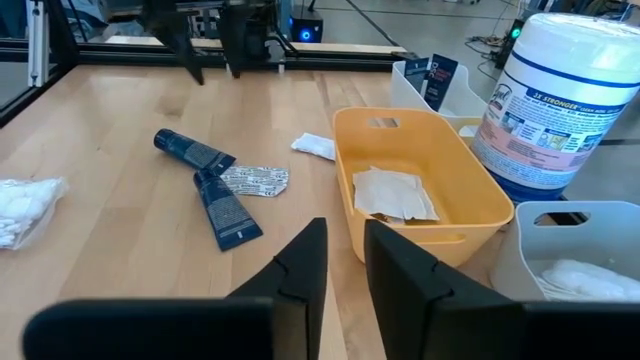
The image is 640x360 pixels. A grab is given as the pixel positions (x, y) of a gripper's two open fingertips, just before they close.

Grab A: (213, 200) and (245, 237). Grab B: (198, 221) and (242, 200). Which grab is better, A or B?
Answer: B

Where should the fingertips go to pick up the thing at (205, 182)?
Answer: [[195, 219], [242, 197]]

